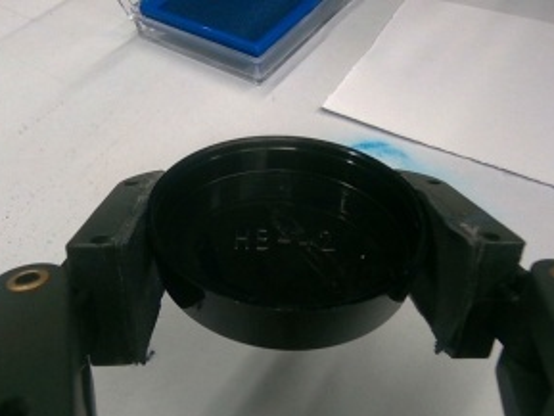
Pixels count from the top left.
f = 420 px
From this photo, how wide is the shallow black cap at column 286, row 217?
Close to 5.5 cm.

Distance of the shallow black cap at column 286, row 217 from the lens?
Looks like 10.4 cm.

